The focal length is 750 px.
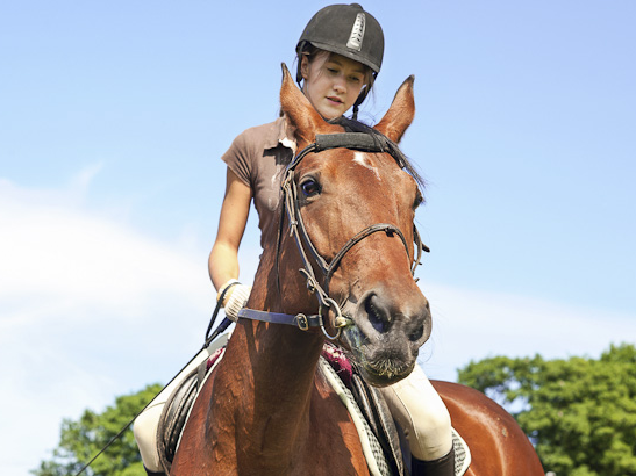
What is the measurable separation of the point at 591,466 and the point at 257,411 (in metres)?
47.6

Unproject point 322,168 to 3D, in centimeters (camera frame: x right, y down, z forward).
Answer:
(3, -40, 430)

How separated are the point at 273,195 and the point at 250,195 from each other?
364 millimetres

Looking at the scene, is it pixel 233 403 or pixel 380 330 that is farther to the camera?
pixel 233 403

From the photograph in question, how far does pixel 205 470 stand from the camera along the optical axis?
4.58 meters

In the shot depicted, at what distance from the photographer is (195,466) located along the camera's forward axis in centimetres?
468

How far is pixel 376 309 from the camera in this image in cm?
366

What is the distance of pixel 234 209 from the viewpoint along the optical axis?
5.79m

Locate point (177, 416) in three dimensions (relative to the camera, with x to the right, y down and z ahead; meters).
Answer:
(-1.00, 1.27, 5.36)

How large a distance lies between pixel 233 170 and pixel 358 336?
2.41 meters

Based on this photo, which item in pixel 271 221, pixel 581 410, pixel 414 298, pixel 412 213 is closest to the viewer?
pixel 414 298

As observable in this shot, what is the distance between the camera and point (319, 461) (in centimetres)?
471

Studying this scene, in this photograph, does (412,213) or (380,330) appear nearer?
(380,330)

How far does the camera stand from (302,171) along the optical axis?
14.6 feet

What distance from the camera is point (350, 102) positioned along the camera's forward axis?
610 cm

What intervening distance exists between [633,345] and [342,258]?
5460 cm

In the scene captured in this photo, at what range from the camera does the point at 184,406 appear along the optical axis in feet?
17.6

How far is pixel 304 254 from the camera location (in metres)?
4.22

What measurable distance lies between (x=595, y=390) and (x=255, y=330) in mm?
48320

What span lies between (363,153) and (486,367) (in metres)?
49.4

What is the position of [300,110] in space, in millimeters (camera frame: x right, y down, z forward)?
(-113, -823, 4844)

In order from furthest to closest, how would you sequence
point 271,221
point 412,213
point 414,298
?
point 271,221 → point 412,213 → point 414,298

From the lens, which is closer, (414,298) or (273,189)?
(414,298)
